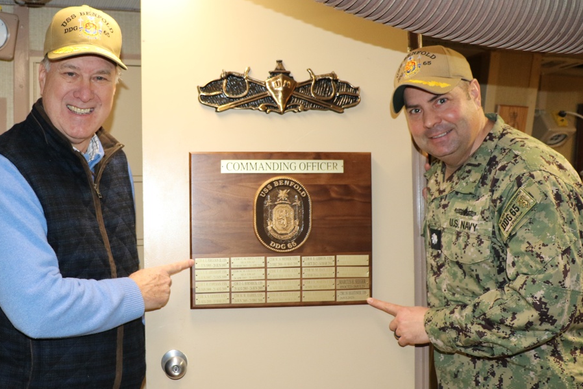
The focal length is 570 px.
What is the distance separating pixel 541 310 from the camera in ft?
4.81

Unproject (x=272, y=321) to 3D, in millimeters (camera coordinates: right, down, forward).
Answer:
(-62, 410, 1825)

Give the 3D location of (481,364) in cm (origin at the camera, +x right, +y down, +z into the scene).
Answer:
(56, 50, 167)

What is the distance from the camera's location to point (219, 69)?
1.79 meters

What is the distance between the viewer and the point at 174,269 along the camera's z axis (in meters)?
1.69

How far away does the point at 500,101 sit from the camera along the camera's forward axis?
3372 mm

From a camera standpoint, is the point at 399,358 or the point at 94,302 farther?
the point at 399,358

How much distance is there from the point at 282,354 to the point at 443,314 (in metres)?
0.54

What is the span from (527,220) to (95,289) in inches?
44.6

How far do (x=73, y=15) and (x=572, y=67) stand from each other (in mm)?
3222

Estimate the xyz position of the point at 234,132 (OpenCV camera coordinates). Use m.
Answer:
(-0.18, -0.19, 1.80)

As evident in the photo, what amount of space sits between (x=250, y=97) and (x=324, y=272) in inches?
23.8

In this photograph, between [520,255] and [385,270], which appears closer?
[520,255]

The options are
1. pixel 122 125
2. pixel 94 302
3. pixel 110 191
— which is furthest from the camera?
pixel 122 125

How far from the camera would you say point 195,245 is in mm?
1759

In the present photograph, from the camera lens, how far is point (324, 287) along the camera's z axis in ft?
6.03

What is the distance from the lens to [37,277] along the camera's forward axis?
1.36 meters

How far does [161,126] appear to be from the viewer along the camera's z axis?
1.75 metres

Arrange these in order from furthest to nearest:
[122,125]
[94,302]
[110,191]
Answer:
[122,125] → [110,191] → [94,302]

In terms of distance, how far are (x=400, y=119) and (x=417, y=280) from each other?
548 millimetres

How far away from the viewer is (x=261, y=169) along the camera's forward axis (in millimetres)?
1797

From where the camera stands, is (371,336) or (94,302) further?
(371,336)

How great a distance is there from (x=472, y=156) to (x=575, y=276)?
0.44m
